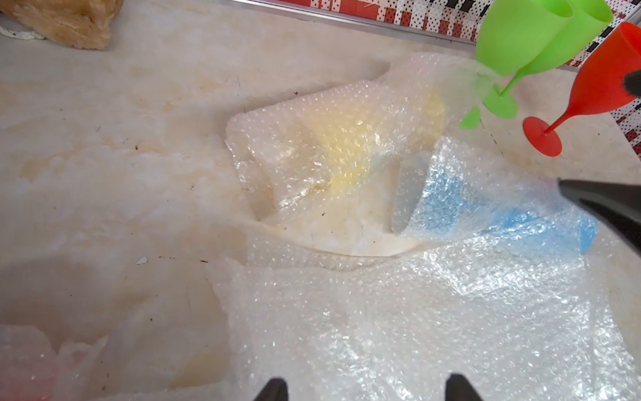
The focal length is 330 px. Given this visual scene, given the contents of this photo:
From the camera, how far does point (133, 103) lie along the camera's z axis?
343 millimetres

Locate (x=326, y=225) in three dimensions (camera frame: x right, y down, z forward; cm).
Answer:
(0.8, 2.3, 32.9)

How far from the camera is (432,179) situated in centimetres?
28.3

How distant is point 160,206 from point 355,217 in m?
0.177

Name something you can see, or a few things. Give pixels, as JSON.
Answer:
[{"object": "blue glass", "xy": [449, 202]}, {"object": "yellow glass", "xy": [347, 141]}]

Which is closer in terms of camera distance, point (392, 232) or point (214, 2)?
point (392, 232)

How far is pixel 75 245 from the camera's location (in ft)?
0.897

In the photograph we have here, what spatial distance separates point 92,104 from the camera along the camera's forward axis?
0.331 metres

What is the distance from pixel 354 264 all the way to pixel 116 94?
0.894 feet

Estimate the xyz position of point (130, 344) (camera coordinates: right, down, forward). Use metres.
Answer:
(-0.132, 0.096, 0.250)

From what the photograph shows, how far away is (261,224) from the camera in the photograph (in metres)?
0.314

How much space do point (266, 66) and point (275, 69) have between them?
10 millimetres

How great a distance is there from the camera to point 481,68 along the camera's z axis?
1.146ft

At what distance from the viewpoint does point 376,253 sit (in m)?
0.326

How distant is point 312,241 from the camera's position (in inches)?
12.49

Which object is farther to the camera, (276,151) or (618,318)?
(618,318)

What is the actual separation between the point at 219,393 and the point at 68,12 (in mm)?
324

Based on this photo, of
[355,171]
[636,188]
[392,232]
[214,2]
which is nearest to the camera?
[636,188]
